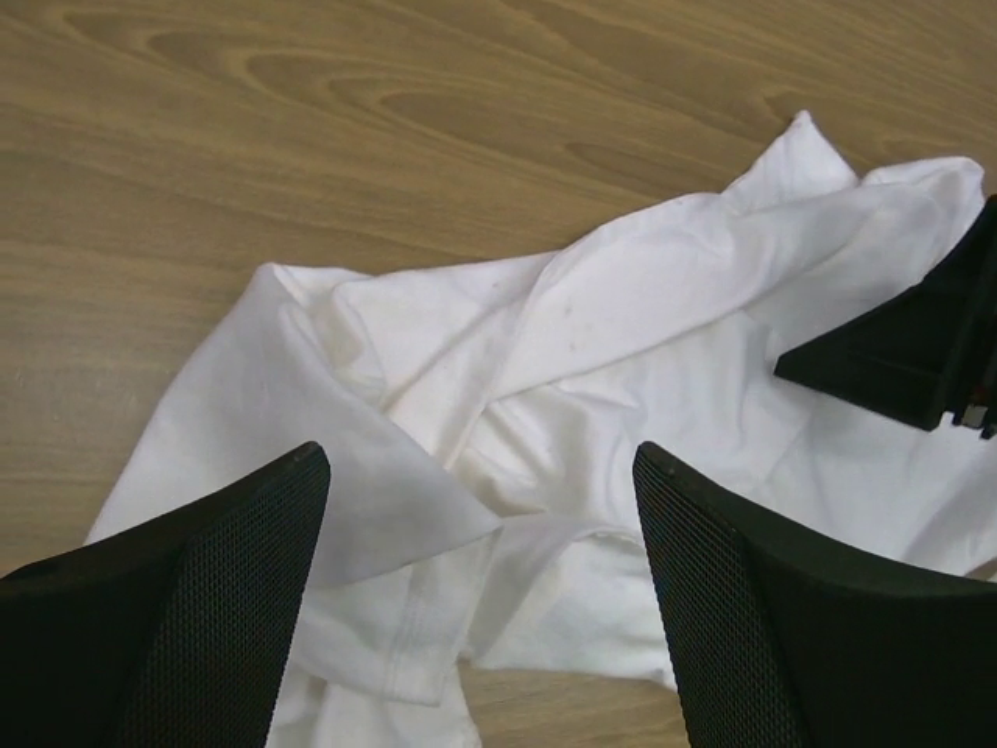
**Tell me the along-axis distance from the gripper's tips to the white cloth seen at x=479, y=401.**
The white cloth seen at x=479, y=401: 7.5 centimetres.

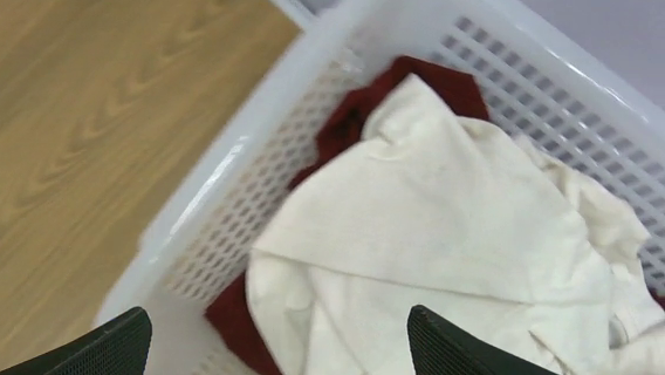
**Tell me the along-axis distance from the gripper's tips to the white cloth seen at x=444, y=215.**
The white cloth seen at x=444, y=215: 9.1 centimetres.

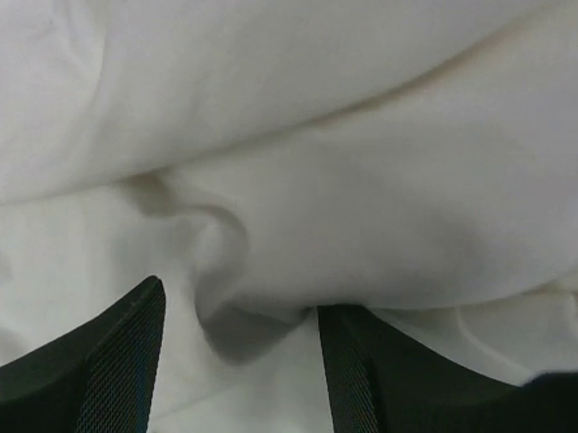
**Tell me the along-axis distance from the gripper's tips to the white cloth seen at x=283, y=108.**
The white cloth seen at x=283, y=108: 1.7 centimetres.

